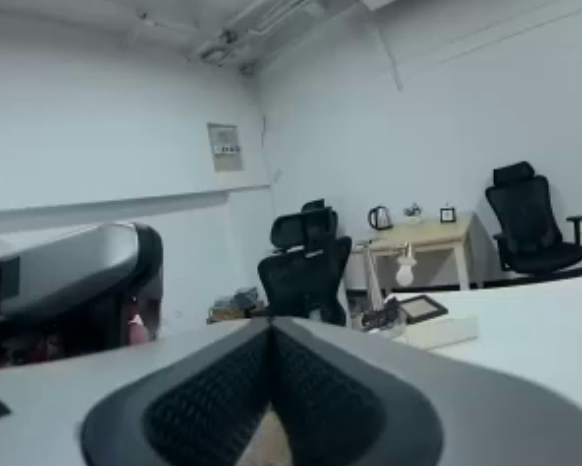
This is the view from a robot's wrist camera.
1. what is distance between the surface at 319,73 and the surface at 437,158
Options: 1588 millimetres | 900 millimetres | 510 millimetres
1588 millimetres
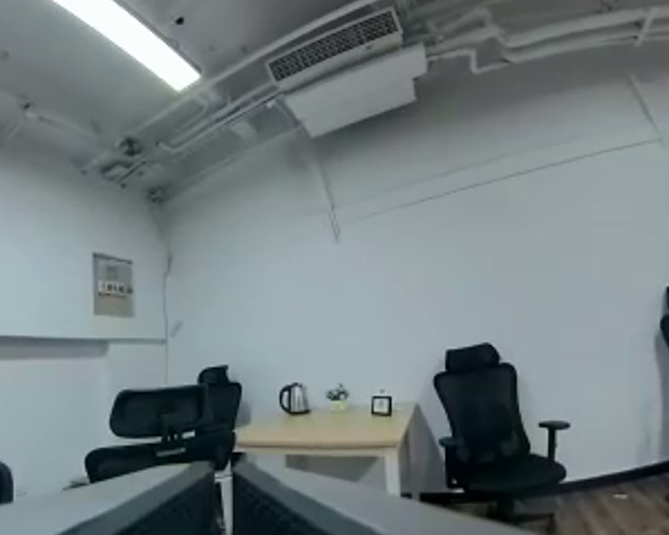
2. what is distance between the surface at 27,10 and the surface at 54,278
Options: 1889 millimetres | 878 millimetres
1889 millimetres
